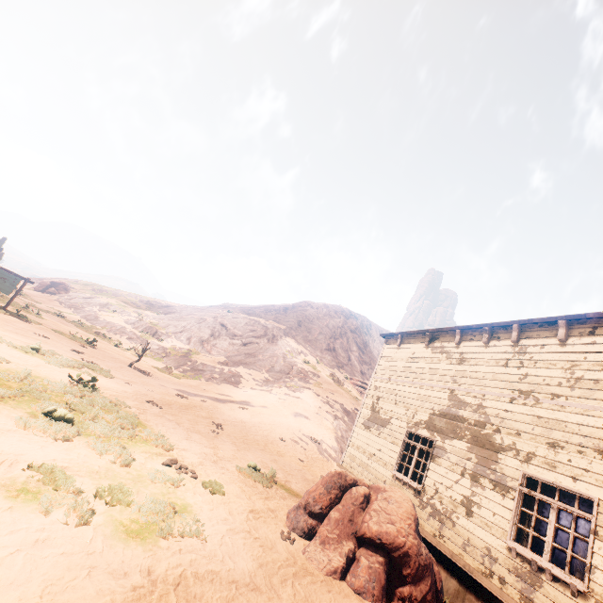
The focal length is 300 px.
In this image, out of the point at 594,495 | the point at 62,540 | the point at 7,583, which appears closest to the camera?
the point at 7,583

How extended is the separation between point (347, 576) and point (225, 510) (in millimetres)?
2733

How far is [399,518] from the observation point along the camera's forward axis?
21.6 feet

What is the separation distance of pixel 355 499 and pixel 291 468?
22.2 ft

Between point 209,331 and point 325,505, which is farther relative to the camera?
point 209,331

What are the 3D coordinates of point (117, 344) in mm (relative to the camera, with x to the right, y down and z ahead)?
(-16047, 3735, 26266)

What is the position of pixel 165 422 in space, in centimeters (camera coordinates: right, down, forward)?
(-489, 435, 1084)

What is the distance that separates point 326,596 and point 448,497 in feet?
15.0

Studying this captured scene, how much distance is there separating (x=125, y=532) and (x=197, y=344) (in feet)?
115

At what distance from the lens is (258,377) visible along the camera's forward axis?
3014cm

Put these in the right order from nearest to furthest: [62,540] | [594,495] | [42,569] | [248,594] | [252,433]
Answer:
[42,569], [62,540], [248,594], [594,495], [252,433]

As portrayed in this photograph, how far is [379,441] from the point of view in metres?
11.5

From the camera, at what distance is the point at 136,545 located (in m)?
4.17

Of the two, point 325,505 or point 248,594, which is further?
point 325,505

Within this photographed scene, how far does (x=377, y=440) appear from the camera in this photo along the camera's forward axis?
1160 centimetres

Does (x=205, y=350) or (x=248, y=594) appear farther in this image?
(x=205, y=350)

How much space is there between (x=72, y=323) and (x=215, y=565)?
32161 mm

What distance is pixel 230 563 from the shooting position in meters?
4.74

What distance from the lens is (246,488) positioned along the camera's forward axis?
828 centimetres

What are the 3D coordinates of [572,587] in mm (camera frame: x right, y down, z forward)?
(4685, 4946, 5215)

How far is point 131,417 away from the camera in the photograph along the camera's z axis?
9.16m

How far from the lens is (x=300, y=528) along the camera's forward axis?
694cm

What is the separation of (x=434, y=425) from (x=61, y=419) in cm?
1009
